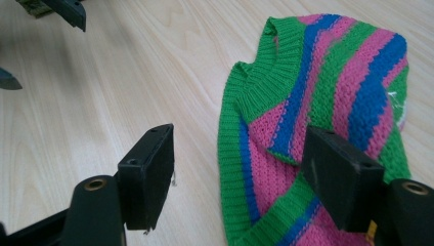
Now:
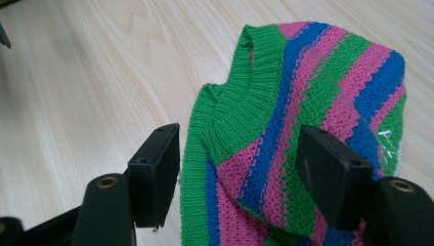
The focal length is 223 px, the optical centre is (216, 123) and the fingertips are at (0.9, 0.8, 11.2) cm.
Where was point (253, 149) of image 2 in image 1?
[280, 109]
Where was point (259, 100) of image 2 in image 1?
[284, 72]
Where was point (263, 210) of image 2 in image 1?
[292, 153]
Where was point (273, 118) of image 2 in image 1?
[297, 84]
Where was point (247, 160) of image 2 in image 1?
[275, 118]
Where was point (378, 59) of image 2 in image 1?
[383, 39]
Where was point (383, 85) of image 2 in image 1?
[388, 58]
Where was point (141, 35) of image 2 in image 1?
[179, 27]
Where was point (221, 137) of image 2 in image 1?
[253, 100]
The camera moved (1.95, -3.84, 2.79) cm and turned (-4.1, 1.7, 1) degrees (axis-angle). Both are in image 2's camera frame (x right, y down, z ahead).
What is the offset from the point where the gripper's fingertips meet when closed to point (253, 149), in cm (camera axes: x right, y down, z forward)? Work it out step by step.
Match in image 1: (280, 109)
Lens distortion: small
Without the rotation = (280, 109) rotated by (4.1, -1.7, -1) degrees = (273, 92)
Shift in y = 92 − 149 = -57 px
Pixels from centre = 92 − 123 = -31 px
Depth = (focal length × move down − pixels from centre × move ahead) / shift = (223 × (-3.84) − (-31) × 2.79) / (-57) = (-856.32 − (-86.49)) / (-57) = -769.83 / (-57) = 13.5 cm
Right of the camera = (x − centre x) × depth / focal length = (253 − 216) × 13.5 / 223 = 2.2 cm
Down from the camera = (y − centre y) × depth / focal length = (149 − 123) × 13.5 / 223 = 1.6 cm
From the fingertips = (right, down, depth) − fingertips = (2.2, 1.6, 13.5) − (0.9, 0.8, 11.2) = (1.3, 0.8, 2.3) cm
Between the fingers? no
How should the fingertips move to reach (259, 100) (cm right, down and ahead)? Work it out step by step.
Match in image 1: (284, 72)
Lens distortion: small
Without the rotation = (284, 72) rotated by (4.1, -1.7, -1) degrees = (277, 54)
Shift in y = 54 − 100 = -46 px
Pixels from centre = 54 − 123 = -69 px
Depth = (focal length × move down − pixels from centre × move ahead) / shift = (223 × (-3.84) − (-69) × 2.79) / (-46) = (-856.32 − (-192.51)) / (-46) = -663.81 / (-46) = 14.4 cm
Right of the camera = (x − centre x) × depth / focal length = (259 − 216) × 14.4 / 223 = 2.8 cm
Down from the camera = (y − centre y) × depth / focal length = (100 − 123) × 14.4 / 223 = -1.5 cm
From the fingertips = (right, down, depth) − fingertips = (2.8, -1.5, 14.4) − (0.9, 0.8, 11.2) = (1.9, -2.3, 3.2) cm
Between the fingers? no
